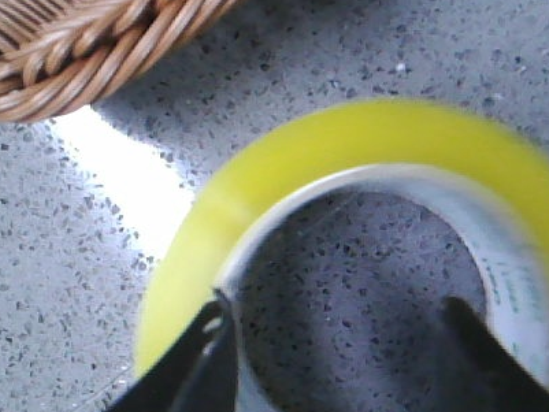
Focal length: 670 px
distance from camera to the surface at <496, 249>: 7.0 inches
the surface at <164, 341>/the surface at <255, 385> closer to camera: the surface at <164, 341>
range to the surface at <307, 56>: 8.0 inches
estimated depth of the surface at <89, 211>: 8.3 inches
the surface at <321, 318> observed depth: 8.1 inches
the surface at <379, 218> range from camera: 8.0 inches
dist the surface at <255, 385> to the surface at <164, 341>: 2.1 inches
